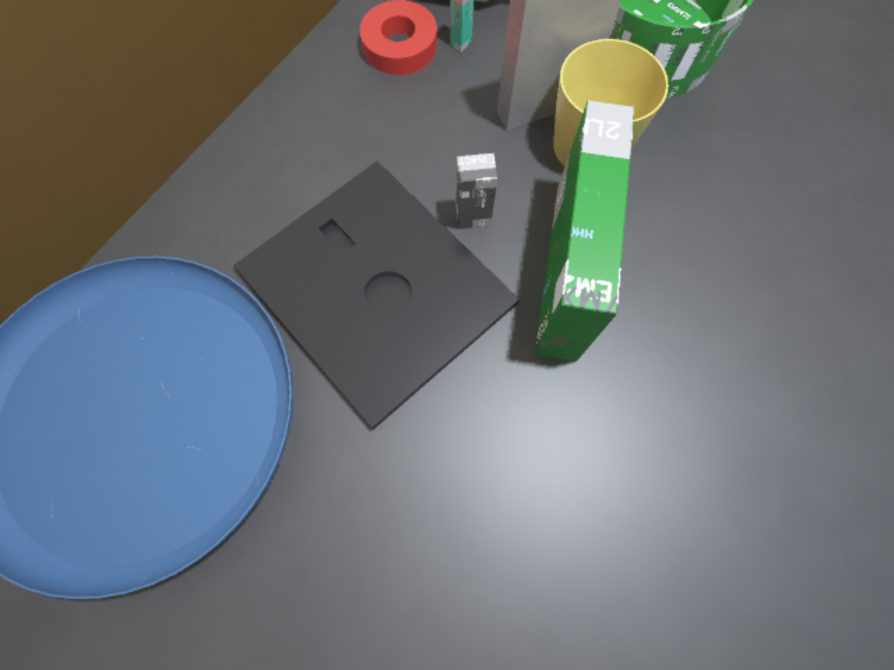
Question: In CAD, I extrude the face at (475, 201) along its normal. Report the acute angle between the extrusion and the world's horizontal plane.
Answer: 0 degrees.

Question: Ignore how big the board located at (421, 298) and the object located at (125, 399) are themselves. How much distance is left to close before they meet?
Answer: 9 mm.

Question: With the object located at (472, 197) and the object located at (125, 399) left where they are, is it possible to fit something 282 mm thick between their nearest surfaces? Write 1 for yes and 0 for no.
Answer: 0

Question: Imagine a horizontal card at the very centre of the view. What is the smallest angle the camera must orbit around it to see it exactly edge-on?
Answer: 71 degrees.

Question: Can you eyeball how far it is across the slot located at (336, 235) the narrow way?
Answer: 14 mm.

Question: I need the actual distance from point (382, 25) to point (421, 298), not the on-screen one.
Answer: 271 mm.

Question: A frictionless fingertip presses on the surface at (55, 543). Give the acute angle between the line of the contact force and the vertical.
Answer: 0 degrees.

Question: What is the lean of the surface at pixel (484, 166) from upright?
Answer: 90 degrees.

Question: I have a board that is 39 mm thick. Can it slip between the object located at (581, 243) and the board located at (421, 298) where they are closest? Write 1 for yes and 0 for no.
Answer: 0

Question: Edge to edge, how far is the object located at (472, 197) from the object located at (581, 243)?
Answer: 50 mm.

